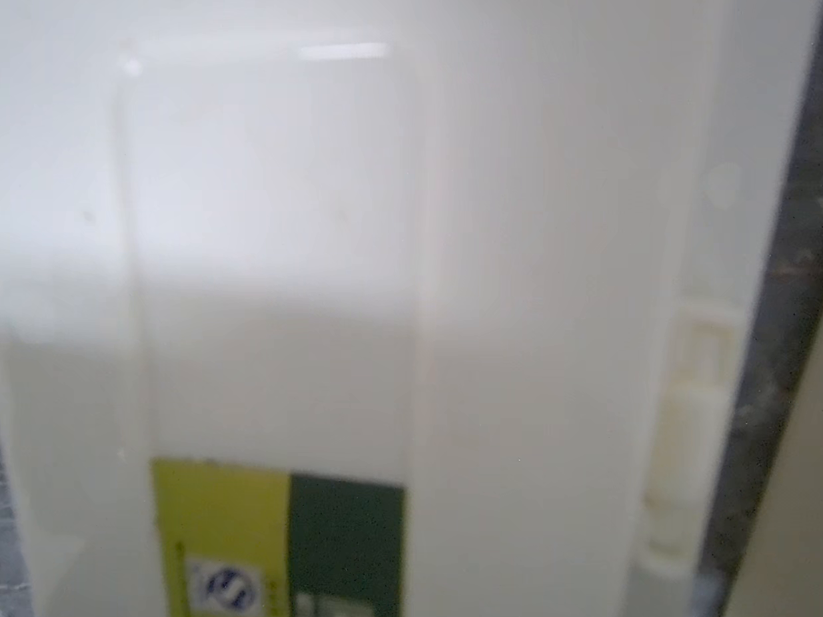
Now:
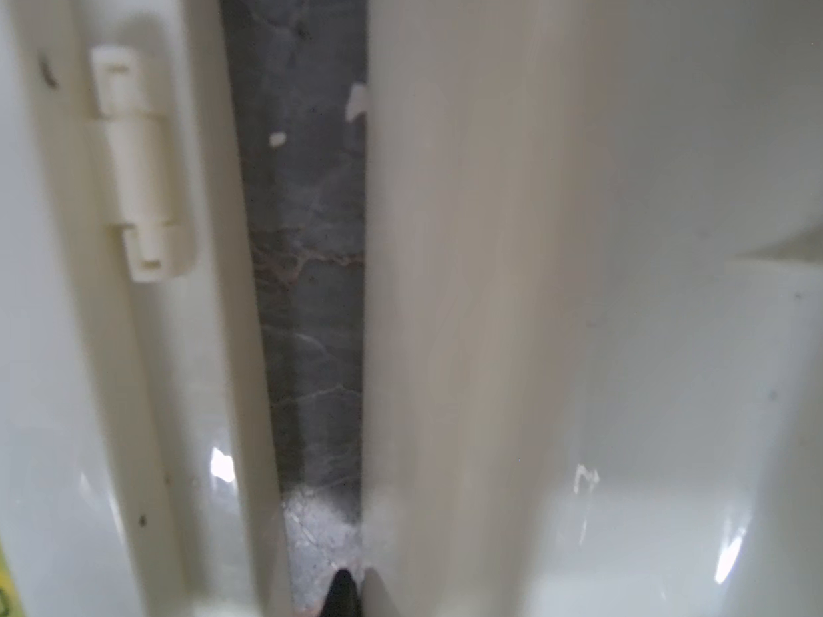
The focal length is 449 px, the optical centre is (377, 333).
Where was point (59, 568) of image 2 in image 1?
out of view
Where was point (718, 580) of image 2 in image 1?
out of view
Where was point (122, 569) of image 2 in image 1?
out of view
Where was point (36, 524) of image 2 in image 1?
out of view
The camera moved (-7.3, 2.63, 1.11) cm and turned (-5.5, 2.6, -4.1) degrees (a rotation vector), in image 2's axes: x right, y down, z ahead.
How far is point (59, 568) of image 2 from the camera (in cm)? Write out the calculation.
In image 1: out of view, so can't triangulate
Depth by eye: about 6.8 cm
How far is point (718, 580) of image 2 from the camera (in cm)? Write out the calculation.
In image 1: out of view, so can't triangulate
Depth by eye: about 9.1 cm
